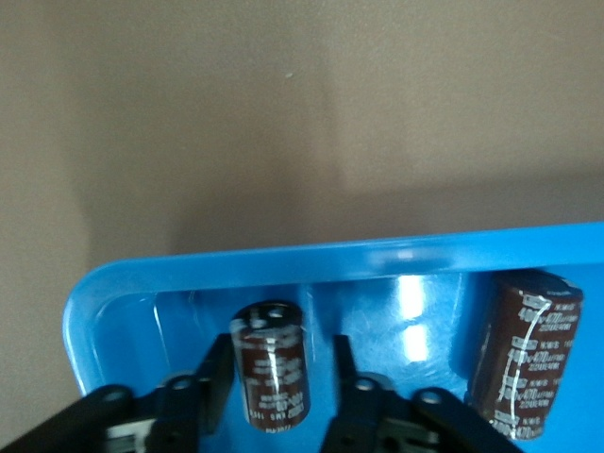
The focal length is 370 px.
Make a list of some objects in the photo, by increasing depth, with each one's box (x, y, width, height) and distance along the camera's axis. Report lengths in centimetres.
brown cylindrical capacitor: [468, 270, 115, 170], 12.8 cm
brown cylindrical capacitor: [230, 300, 80, 133], 14.0 cm
blue plastic tray: [63, 223, 541, 230], 16.0 cm

